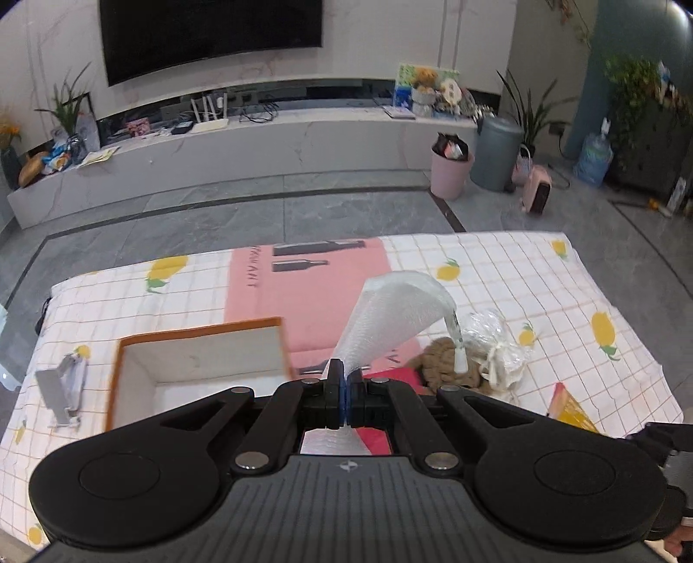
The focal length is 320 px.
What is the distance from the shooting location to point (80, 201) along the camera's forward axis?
1.416 metres

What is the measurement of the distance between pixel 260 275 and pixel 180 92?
1569mm

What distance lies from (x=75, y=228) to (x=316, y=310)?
1.790 metres

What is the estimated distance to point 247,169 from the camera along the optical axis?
5.170 ft

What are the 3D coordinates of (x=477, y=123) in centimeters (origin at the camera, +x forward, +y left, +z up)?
(155.9, -73.7, 94.1)

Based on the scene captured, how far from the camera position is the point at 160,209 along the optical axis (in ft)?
4.706

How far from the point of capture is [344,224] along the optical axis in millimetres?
1357

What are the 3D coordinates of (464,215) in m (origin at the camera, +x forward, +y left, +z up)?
(1.458, -0.559, 0.355)

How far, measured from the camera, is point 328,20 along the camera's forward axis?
1.252m

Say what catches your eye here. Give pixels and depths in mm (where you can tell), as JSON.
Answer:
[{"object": "lemon-print tablecloth", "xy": [541, 282], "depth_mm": 569}, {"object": "open orange box", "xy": [195, 333], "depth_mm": 339}, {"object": "pink bin", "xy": [450, 173], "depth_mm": 1399}, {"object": "grey bin", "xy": [493, 152], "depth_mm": 1497}, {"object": "white padded pouch", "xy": [394, 316]}, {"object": "small grey stand", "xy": [61, 390]}]

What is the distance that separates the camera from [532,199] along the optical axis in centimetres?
144.2

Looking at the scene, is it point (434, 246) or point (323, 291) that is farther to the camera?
point (434, 246)

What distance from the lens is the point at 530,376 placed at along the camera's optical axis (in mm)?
427

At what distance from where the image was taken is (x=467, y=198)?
1564 mm

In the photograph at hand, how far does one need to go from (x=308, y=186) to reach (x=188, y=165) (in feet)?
2.191

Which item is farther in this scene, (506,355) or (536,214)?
(536,214)

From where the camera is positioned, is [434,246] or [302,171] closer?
[434,246]

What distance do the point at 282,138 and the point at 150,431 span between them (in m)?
1.663
